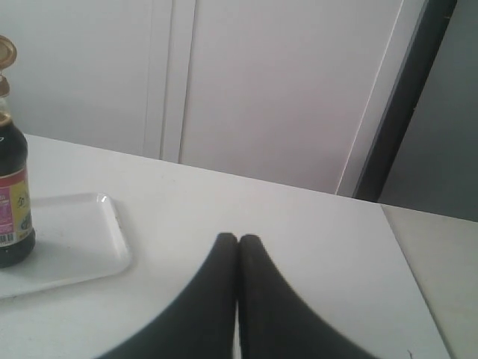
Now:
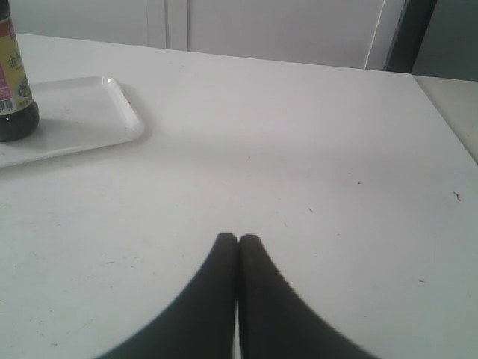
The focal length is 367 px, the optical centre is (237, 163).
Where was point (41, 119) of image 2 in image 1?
[36, 242]
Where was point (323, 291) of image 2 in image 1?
out of view
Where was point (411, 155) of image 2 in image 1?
[372, 300]
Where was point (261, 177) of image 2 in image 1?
hidden
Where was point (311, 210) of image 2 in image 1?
out of view
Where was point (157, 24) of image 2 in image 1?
[154, 122]
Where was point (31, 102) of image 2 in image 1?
[30, 232]
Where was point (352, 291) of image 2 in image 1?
out of view
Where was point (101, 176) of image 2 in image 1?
[85, 313]
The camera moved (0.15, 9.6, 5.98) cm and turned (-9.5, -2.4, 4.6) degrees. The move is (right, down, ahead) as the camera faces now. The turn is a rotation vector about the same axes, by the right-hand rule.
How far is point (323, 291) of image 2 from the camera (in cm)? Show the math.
Same point in image 1: out of view, so can't triangulate
Depth ~ 29.5 cm
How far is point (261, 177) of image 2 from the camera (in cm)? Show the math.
Same point in image 1: hidden, so can't triangulate
Depth ~ 40.6 cm
